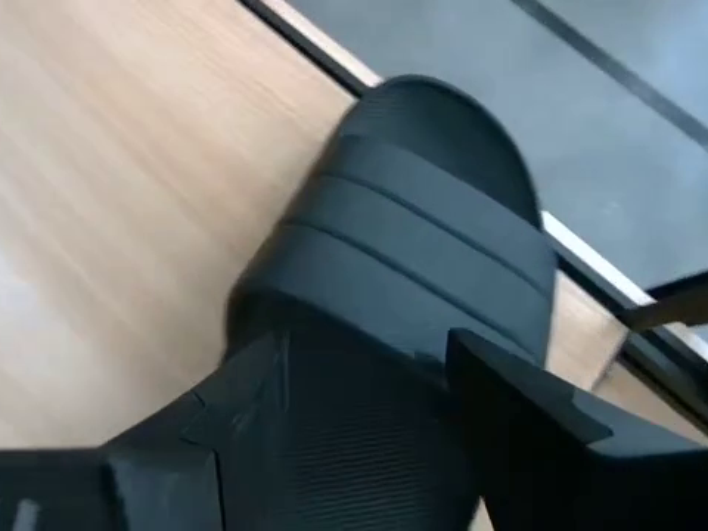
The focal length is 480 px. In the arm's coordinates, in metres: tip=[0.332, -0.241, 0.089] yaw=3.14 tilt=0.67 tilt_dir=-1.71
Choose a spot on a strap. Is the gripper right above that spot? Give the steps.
Strap: at (397, 273)
Going straight down, the gripper lands at: (356, 361)
Error right in the image ≈ 0.013 m
Error up in the image ≈ 0.026 m
Image right, in the arm's axes = (cos(yaw), sin(yaw)) = (cos(3.14), sin(3.14)) = (-1.000, 0.002)
Image up, in the arm's axes = (-sin(yaw), cos(yaw)) = (-0.002, -1.000)
Move = error right × image right + error up × image up = 0.013 × (-1.000, 0.002) + 0.026 × (-0.002, -1.000) = (-0.013, -0.026) m
New position = tip + move = (0.332, -0.241) + (-0.013, -0.026) = (0.319, -0.267) m
Distance to move = √((-0.013)² + (-0.026)²) = 0.029 m
Lined up (within 0.02 m)? 0.029 ≥ 0.02, so no
